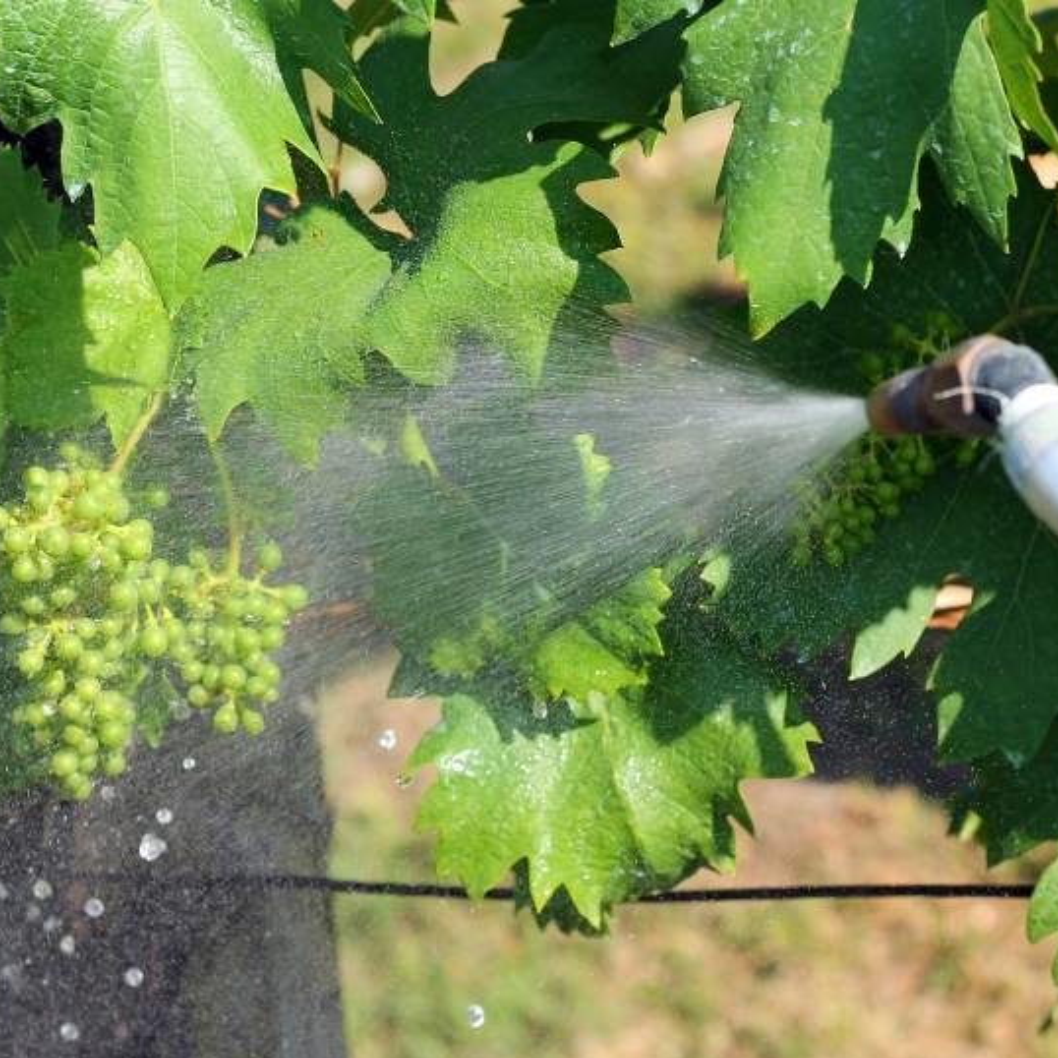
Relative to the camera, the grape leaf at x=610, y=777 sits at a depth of 33.4 inches.
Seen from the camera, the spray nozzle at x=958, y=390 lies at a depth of 29.1 inches.
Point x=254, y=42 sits 30.2 inches from the camera.
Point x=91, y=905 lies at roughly 38.9 inches from the camera.
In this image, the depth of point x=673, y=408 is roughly 36.5 inches.
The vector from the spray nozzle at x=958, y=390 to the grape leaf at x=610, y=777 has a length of 7.4 inches.
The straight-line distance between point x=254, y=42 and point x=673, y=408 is 9.7 inches.
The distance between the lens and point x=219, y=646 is 32.6 inches.
